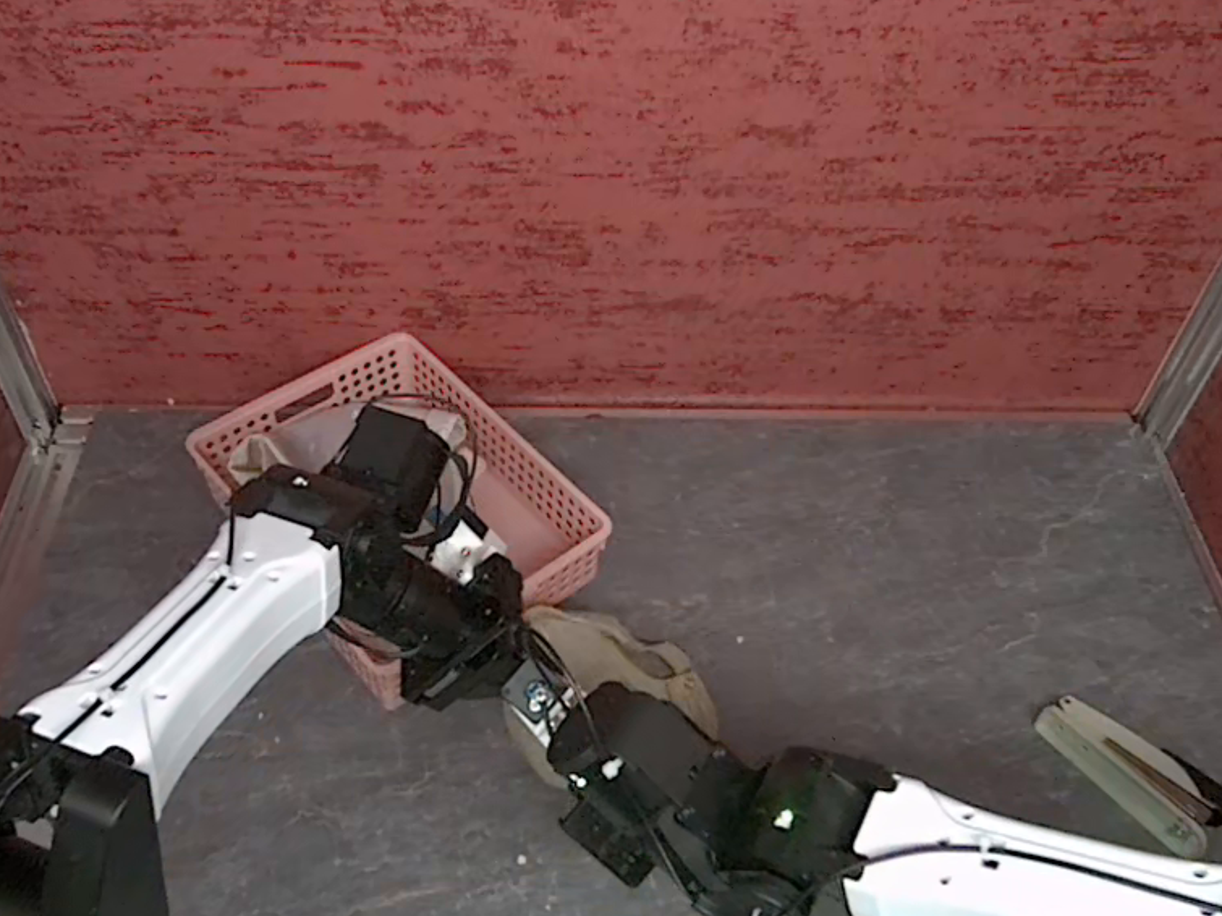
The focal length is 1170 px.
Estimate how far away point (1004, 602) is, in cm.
109.4
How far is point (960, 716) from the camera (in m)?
1.01
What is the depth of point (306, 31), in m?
0.94
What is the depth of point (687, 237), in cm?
110.3
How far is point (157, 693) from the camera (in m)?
0.52
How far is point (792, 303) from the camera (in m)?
1.16
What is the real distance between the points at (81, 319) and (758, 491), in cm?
69.9
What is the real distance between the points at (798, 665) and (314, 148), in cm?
62.6
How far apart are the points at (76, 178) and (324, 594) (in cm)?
63.2
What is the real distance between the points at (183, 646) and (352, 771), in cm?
45.7
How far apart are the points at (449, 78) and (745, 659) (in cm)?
55.8
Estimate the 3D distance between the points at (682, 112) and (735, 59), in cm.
6.5
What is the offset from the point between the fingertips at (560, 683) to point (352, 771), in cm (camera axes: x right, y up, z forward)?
-17.2, -9.3, 14.7
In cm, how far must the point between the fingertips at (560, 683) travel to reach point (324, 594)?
25.3
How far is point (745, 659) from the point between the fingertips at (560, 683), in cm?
27.7
